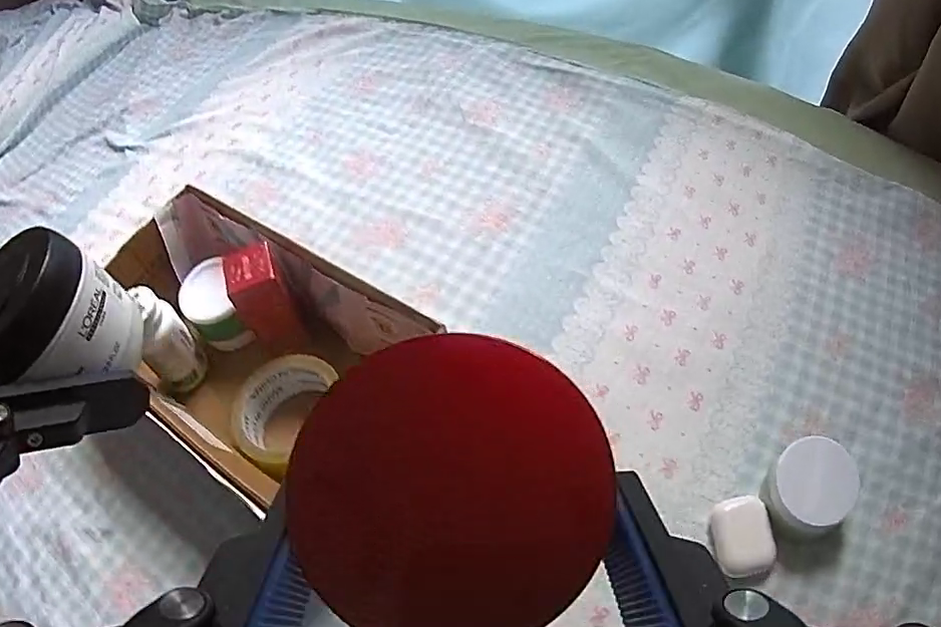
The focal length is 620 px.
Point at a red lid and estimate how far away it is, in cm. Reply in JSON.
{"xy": [448, 487], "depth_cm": 9.4}
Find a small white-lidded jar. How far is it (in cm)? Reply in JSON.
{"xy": [811, 487], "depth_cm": 36.7}
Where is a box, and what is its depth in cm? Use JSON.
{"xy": [348, 319], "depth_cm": 48.6}
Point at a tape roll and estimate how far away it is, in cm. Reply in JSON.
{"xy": [287, 378], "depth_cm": 49.2}
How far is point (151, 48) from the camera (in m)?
0.93
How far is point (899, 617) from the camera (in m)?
0.33
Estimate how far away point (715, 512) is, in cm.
40.0
